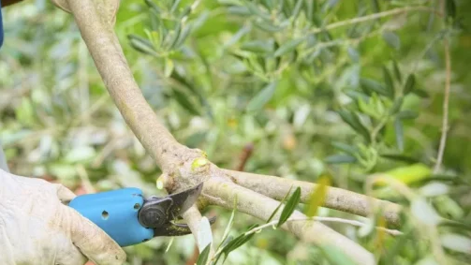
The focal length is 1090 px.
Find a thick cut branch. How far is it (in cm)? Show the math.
Position in the image: (294, 222)
Edge pixels: (206, 183), (375, 261)
Size in pixels = sqrt((375 - 206)**2 + (261 - 183)**2) = 186 px
Real size ~ 18.1 cm
Depth = focal length * real size / size in pixels = 1090 * 18.1 / 186 = 106.1 cm
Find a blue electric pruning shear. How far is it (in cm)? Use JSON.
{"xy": [110, 218], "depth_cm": 113.6}
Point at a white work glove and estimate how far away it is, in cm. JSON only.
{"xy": [21, 227], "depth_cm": 110.0}
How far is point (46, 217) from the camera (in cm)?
110.3
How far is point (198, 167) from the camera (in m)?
1.145
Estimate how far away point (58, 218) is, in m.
1.107
